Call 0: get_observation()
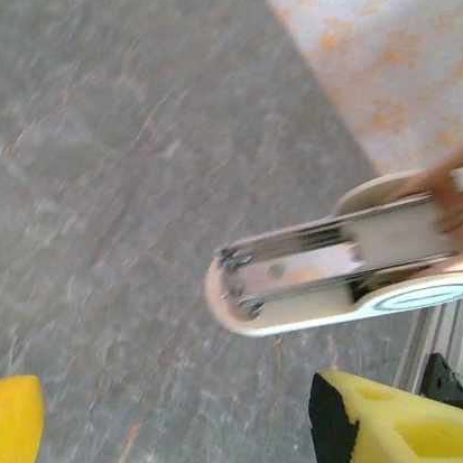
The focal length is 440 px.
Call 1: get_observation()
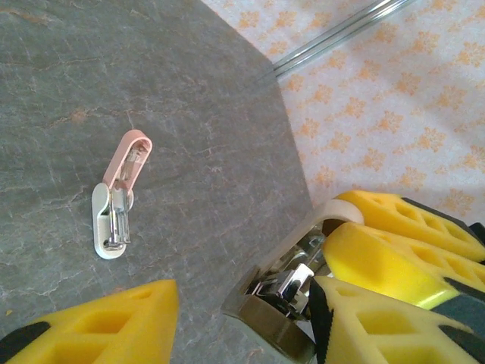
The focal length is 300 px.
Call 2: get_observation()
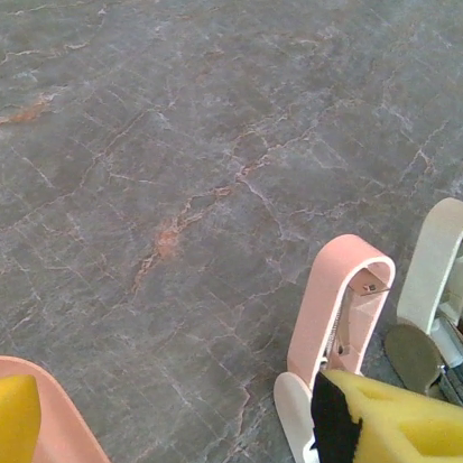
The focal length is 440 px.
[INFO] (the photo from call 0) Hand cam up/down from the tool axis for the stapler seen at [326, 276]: Up.
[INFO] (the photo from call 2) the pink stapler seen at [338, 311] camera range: 14.2 cm.
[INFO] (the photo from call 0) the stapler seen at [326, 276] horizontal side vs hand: Right.
